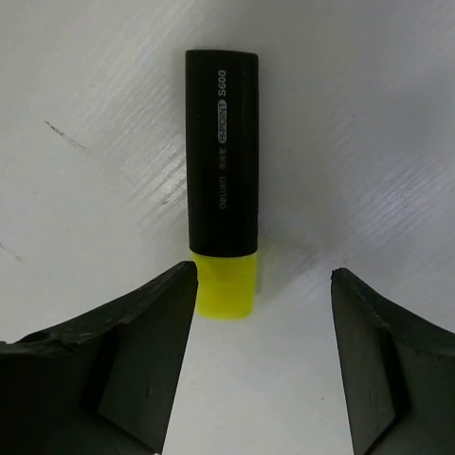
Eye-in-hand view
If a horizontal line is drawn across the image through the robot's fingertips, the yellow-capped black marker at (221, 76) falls above it.
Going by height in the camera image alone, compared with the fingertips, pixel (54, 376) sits lower.
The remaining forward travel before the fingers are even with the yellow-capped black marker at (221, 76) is 3.5 centimeters.
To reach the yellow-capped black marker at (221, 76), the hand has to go left.
